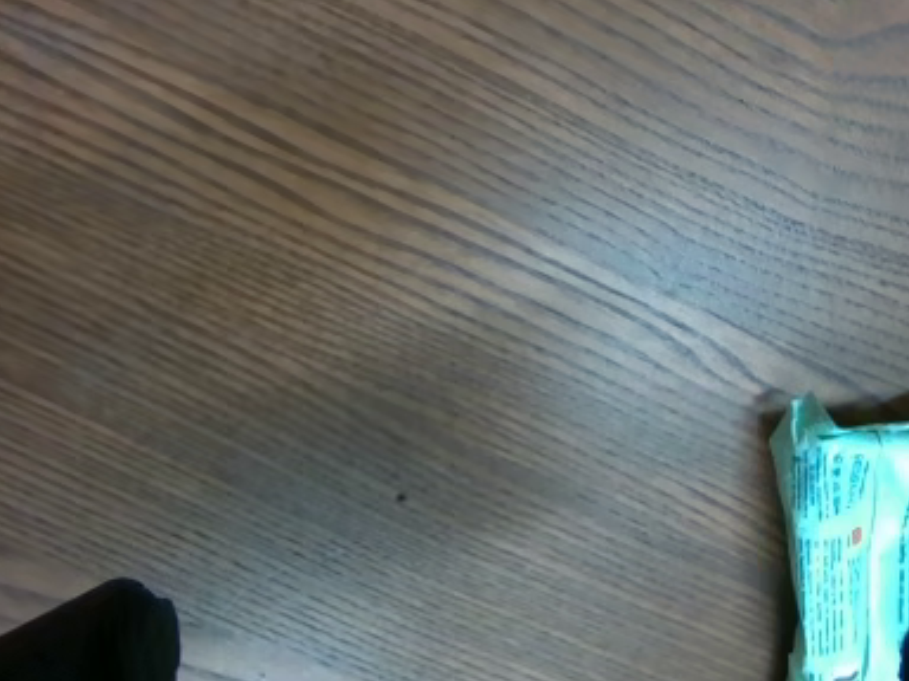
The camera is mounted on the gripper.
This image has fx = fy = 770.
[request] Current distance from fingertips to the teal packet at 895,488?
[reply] 18 cm.
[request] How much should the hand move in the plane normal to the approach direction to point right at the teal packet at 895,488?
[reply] Right 11 cm / down 7 cm.
